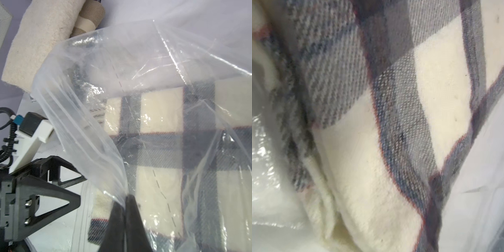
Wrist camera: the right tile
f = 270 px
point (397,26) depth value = 5.7 inches
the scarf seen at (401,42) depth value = 5.9 inches
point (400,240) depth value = 6.2 inches
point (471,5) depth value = 8.6 inches
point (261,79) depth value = 4.7 inches
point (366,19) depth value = 4.8 inches
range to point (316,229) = 5.8 inches
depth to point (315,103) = 4.4 inches
